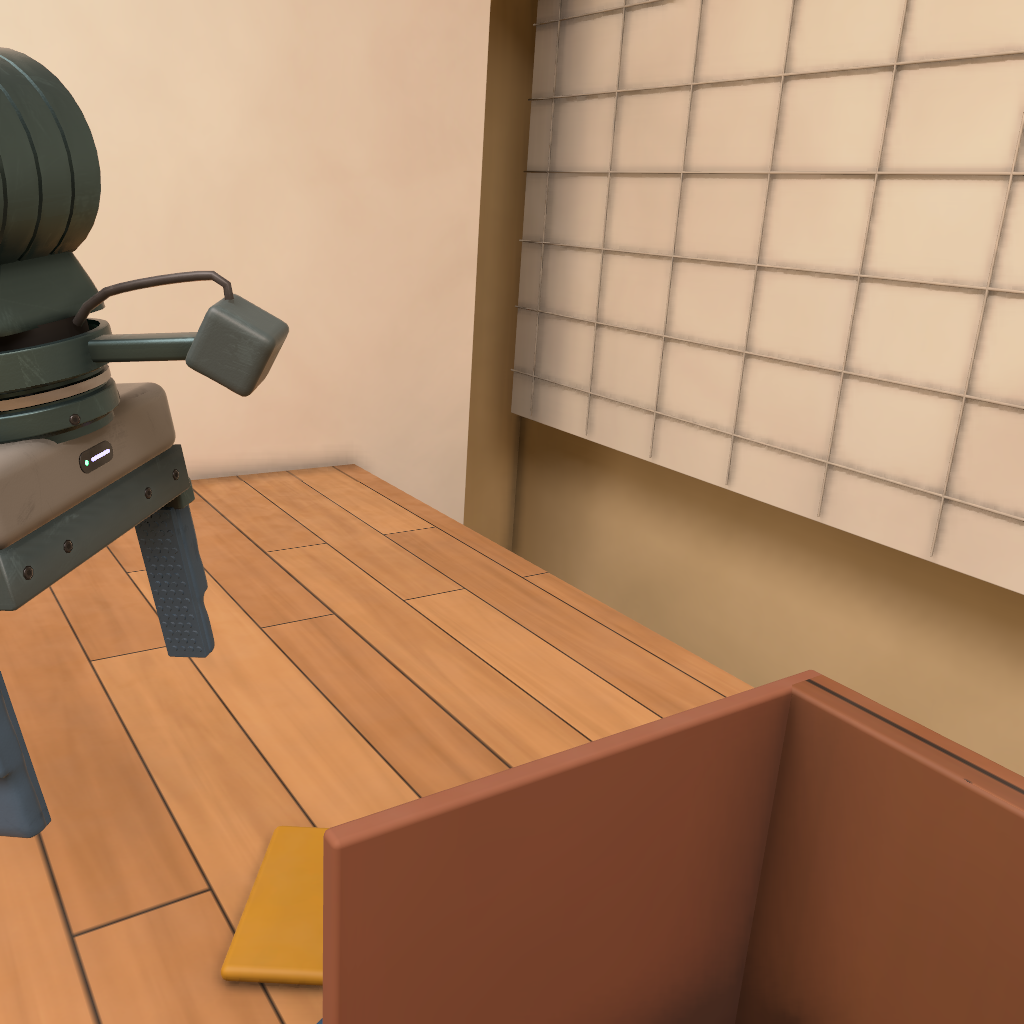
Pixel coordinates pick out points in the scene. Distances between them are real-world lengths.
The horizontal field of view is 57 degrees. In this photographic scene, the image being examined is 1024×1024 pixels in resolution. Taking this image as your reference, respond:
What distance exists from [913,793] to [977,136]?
107.7cm

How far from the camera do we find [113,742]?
0.728m

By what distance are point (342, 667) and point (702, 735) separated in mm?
614

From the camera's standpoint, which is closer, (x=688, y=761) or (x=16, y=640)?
(x=688, y=761)

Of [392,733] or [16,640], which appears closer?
[392,733]

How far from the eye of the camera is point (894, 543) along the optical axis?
1.276m

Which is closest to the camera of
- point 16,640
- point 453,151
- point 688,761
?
point 688,761

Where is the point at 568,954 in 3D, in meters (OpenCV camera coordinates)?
(0.018, 0.139, 0.294)

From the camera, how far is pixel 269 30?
4.238 ft

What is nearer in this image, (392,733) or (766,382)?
(392,733)

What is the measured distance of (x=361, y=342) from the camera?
150.2 centimetres

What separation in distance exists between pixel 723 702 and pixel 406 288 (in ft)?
4.279

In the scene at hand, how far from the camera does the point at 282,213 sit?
1373mm

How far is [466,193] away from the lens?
5.028 ft

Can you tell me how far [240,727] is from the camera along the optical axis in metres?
0.760

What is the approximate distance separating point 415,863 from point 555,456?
190.3cm

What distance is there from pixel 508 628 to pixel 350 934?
73.7 centimetres

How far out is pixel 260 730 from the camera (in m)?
0.758

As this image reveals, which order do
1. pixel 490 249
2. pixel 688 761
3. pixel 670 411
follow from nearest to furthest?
pixel 688 761 < pixel 670 411 < pixel 490 249

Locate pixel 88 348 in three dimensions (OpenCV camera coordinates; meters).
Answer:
(-0.144, -0.056, 0.319)

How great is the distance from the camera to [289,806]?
2.183 ft

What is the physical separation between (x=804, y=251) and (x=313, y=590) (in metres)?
0.840

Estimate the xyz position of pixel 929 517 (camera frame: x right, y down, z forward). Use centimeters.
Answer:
(54.6, 0.7, 122.9)
